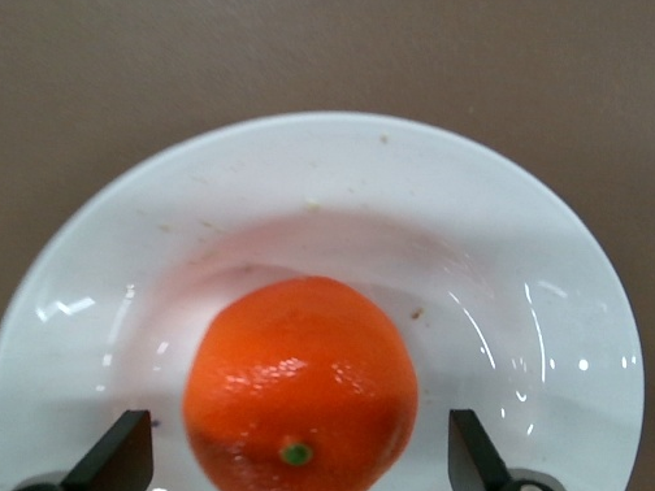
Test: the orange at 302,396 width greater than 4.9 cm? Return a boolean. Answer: true
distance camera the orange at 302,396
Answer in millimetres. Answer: The orange at 302,396 sits 140 mm from the camera.
